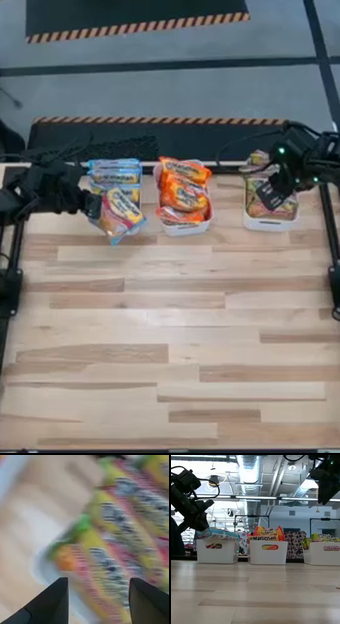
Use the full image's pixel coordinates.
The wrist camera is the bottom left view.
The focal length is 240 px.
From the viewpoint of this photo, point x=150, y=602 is 80 mm away.
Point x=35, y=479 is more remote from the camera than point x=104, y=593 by 99 mm.
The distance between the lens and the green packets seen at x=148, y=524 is 258 mm.
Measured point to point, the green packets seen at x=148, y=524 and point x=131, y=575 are 62 mm apart.
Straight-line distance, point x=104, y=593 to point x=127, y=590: 29 mm.
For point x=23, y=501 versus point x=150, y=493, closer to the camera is point x=150, y=493.
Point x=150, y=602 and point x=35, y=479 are 301 mm apart.
